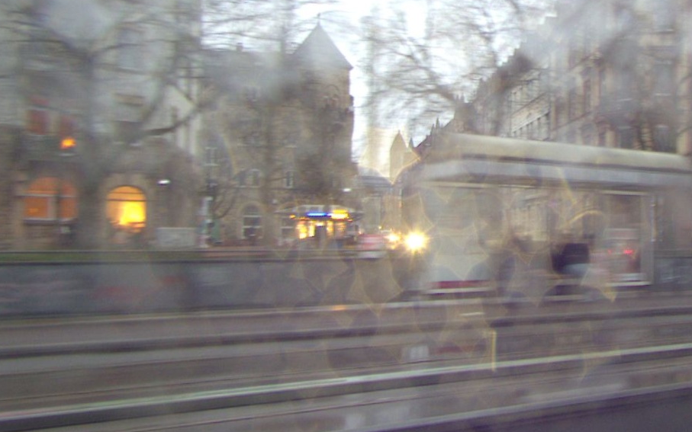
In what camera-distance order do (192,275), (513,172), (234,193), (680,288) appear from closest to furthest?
(192,275), (513,172), (680,288), (234,193)

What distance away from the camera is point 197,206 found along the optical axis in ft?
179

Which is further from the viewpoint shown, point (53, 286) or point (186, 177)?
point (186, 177)

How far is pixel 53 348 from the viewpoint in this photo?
8942mm

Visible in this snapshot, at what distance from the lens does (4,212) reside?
36.8 m

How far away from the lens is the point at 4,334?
30.3 ft

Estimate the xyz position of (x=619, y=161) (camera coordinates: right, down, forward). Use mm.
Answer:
(4968, -951, 13098)

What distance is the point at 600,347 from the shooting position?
552 inches

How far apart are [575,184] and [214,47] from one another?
14615 millimetres

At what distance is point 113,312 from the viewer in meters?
11.2

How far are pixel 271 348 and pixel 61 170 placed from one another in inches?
1220

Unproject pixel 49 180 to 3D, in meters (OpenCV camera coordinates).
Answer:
(-15.12, -1.74, 42.45)

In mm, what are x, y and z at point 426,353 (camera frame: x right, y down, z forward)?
(1396, 2262, 12730)

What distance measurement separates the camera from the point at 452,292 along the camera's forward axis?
13.0 metres

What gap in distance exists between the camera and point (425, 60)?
29555 millimetres

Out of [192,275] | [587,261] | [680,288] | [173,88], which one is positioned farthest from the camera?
[173,88]

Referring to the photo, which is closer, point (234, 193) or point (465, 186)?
point (465, 186)

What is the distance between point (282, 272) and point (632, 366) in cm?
758

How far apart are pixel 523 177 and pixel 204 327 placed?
6.79 m

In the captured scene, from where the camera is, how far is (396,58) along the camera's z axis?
26638 millimetres

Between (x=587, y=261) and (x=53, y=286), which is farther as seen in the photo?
(x=587, y=261)

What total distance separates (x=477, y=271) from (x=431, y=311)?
2401mm

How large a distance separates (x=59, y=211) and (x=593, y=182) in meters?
30.0
